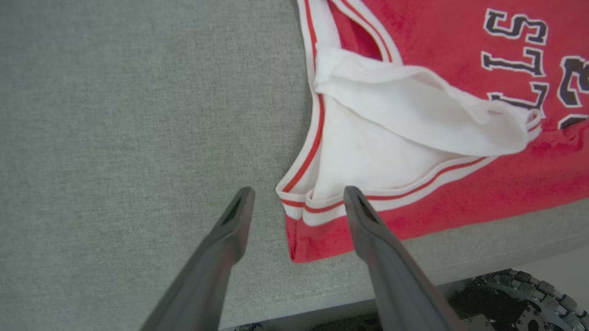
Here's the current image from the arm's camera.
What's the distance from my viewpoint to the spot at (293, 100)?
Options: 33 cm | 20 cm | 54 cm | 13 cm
13 cm
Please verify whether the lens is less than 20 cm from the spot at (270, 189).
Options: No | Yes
Yes
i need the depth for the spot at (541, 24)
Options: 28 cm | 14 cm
14 cm
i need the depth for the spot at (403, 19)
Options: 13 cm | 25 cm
13 cm
